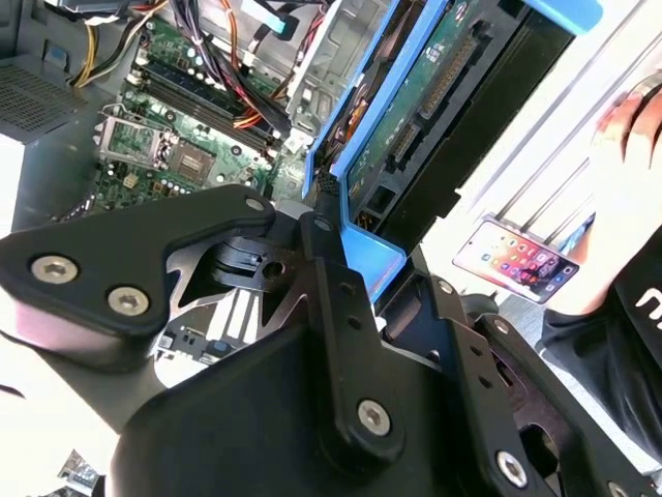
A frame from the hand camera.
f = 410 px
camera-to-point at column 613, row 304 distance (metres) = 0.58
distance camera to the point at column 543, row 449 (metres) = 0.09
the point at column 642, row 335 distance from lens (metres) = 0.53
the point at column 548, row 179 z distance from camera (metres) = 0.48
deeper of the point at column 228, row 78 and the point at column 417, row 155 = point at column 228, row 78
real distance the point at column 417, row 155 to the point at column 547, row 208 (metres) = 0.45
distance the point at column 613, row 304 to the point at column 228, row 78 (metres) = 0.59
